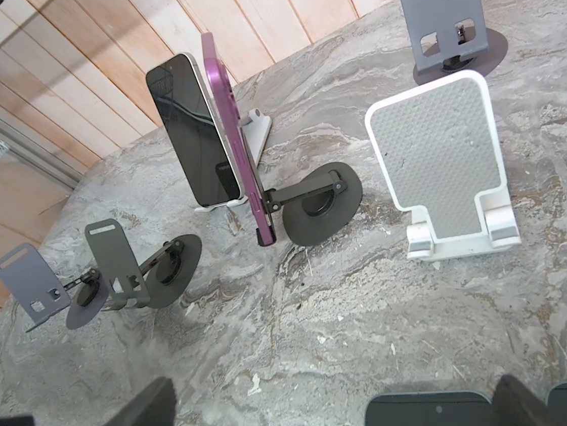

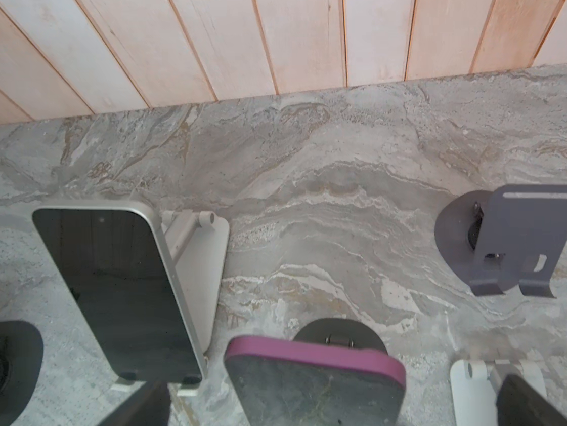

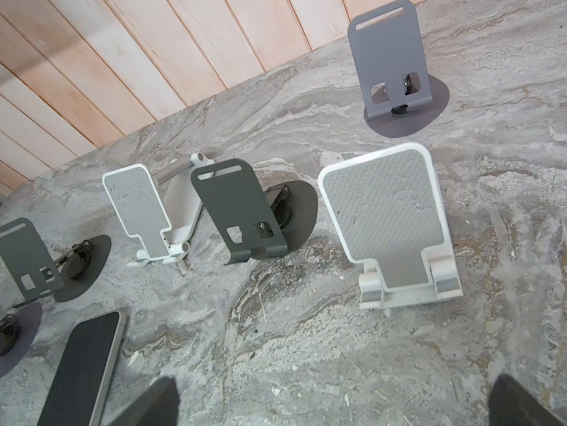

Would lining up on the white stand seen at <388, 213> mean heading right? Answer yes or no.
Yes
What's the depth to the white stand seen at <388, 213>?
20.3 centimeters
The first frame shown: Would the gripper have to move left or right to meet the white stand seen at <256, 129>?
Left
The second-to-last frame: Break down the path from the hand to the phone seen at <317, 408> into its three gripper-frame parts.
Left 0.5 centimeters; down 5.6 centimeters; forward 3.3 centimeters
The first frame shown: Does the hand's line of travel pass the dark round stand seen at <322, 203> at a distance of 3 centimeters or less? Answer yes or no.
No
